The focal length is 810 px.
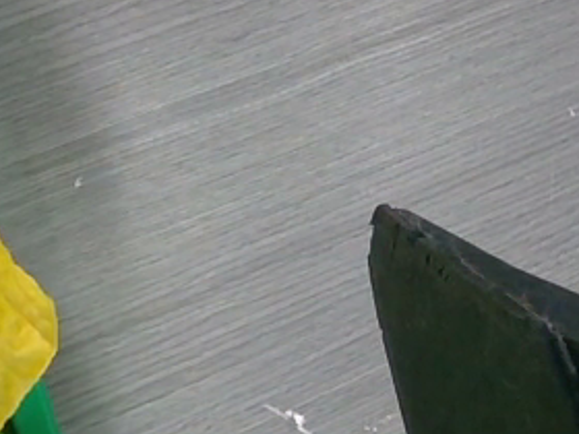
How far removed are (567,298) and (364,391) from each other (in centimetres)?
23.9

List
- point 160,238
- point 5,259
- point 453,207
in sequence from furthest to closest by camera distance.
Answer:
point 453,207
point 160,238
point 5,259

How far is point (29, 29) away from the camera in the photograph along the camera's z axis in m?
0.262

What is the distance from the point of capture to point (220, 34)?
288 millimetres

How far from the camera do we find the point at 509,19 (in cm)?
33.2

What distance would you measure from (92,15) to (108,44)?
1.2cm

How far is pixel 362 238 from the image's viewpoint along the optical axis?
32.6cm

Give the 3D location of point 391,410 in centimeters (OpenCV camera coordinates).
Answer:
(3.9, 7.6, 34.5)

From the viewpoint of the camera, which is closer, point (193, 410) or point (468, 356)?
point (468, 356)

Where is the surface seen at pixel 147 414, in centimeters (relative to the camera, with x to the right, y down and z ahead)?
(-5.3, 7.3, 30.6)

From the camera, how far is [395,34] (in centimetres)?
31.5

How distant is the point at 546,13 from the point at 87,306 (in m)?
0.214

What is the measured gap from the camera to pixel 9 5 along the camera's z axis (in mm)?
258

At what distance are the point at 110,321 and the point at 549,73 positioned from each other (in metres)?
0.200

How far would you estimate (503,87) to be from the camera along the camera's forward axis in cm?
33.7

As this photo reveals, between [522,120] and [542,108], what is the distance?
0.035 ft

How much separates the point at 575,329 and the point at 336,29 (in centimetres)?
22.6

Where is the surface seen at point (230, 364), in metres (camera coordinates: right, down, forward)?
(-0.023, 0.055, 0.315)

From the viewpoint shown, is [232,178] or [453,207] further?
[453,207]

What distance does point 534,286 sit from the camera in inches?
4.37

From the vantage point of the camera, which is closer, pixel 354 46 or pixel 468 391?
pixel 468 391

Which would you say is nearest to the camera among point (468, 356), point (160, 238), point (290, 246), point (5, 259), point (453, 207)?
point (468, 356)

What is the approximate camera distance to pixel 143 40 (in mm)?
278
